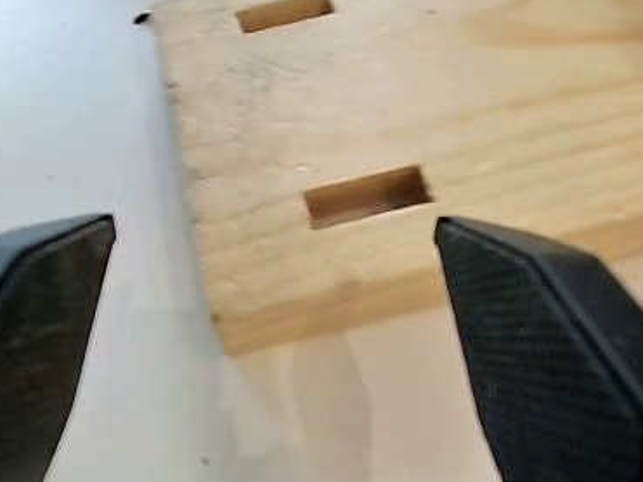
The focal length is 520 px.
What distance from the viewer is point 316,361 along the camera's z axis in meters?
0.151

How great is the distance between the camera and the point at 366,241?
0.465 ft

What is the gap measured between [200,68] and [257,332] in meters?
0.092

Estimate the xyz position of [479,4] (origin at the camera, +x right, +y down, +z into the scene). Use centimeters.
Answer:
(5.4, -8.2, 18.7)

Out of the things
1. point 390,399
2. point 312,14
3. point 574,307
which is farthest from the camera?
point 312,14

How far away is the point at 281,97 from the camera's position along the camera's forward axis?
166 mm

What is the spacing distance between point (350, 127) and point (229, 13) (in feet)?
0.231

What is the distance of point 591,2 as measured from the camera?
0.186 m

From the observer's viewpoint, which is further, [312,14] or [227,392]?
[312,14]

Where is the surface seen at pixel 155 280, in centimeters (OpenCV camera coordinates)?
(-5.3, 1.2, 16.3)

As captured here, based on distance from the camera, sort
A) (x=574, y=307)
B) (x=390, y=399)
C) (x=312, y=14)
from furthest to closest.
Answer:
(x=312, y=14), (x=390, y=399), (x=574, y=307)

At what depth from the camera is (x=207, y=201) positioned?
0.481 feet

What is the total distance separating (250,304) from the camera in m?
0.134

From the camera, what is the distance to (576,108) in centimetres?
16.3

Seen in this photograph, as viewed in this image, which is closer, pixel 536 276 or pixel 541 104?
pixel 536 276

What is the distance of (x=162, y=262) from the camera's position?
0.543ft

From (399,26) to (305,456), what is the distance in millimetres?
140

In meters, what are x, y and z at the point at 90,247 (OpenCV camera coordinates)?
(-0.039, 0.001, 0.085)

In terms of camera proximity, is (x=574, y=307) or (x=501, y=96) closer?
(x=574, y=307)

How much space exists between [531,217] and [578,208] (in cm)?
1.2

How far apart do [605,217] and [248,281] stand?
0.307ft

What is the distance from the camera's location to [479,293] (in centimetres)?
8.9

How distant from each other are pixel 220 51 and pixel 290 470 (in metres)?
0.134
